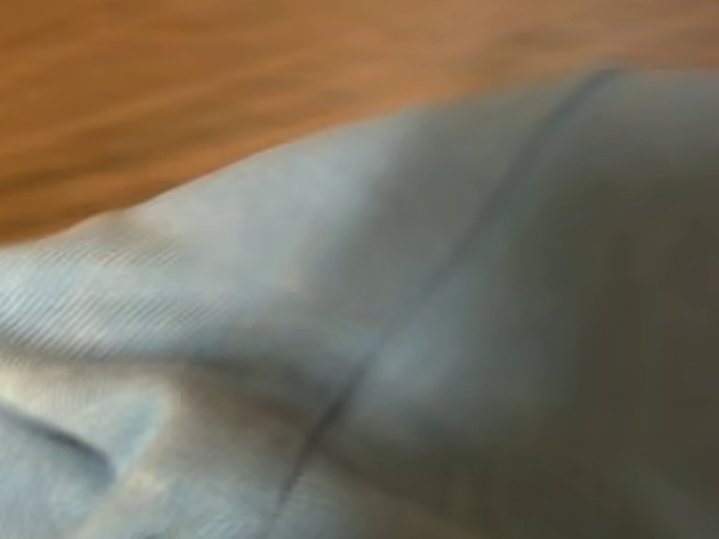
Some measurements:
* **distance camera to point (606, 498):** 9.0 centimetres.
* **Euclidean point (357, 313)–point (403, 8):** 3.8 centimetres.
* **direct distance point (660, 364)–point (606, 498):** 1.6 centimetres.
* **point (403, 8) z-depth:** 9.3 centimetres.
* **sensor-to-point (488, 315) distance:** 9.2 centimetres.
* **point (357, 313) distance from lens:** 9.4 centimetres.
* **point (660, 364) z-depth:** 8.9 centimetres.
* **point (368, 292) → point (290, 52) length:** 3.3 centimetres.
